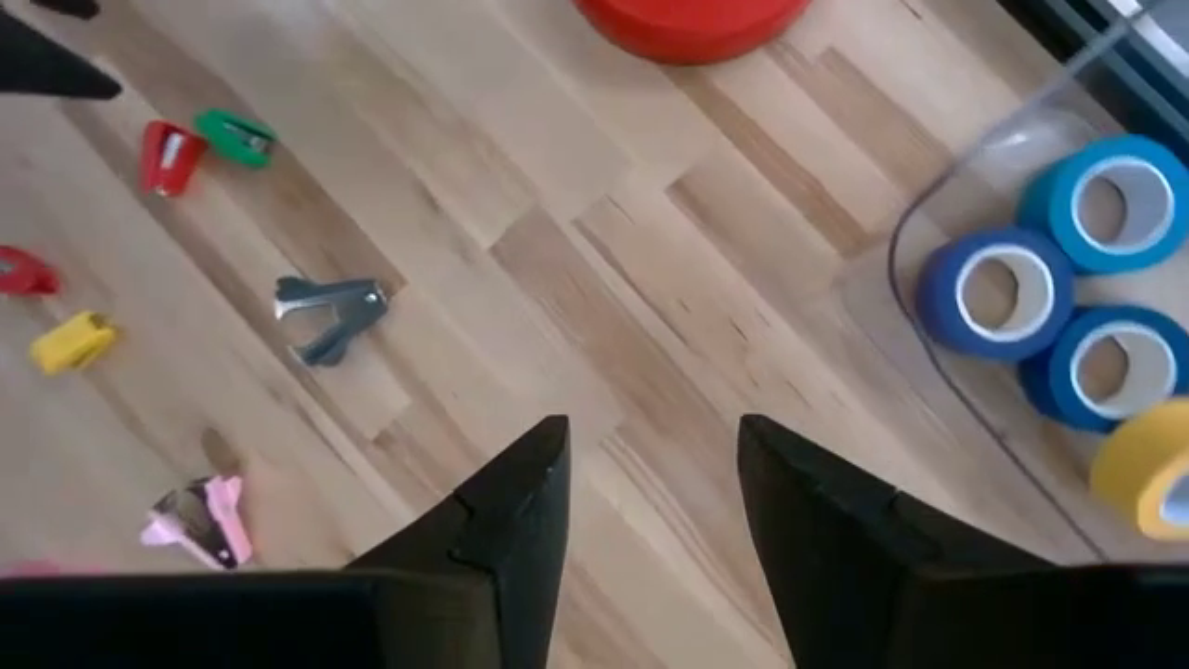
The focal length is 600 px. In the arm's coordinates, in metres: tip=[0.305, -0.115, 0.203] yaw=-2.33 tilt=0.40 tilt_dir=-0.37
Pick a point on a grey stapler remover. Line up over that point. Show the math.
Grey stapler remover: pixel (363, 305)
Spot straight below the gripper: (688, 373)
Offset right in the picture ≈ -0.174 m
Offset up in the picture ≈ 0.036 m
Picture right, in the arm's axes = (cos(yaw), sin(yaw)) = (cos(-2.33), sin(-2.33)) = (-0.688, -0.725)
Picture up, in the arm's axes = (-sin(yaw), cos(yaw)) = (0.725, -0.688)
Move = offset right × picture right + offset up × picture up = -0.174 × (-0.688, -0.725) + 0.036 × (0.725, -0.688) = (0.146, 0.101) m
New position = tip + move = (0.305, -0.115) + (0.146, 0.101) = (0.451, -0.014) m
Length of the move = √(0.146² + 0.101²) = 0.178 m
Lined up before the move (within 0.02 m)? 0.178 ≥ 0.02, so no
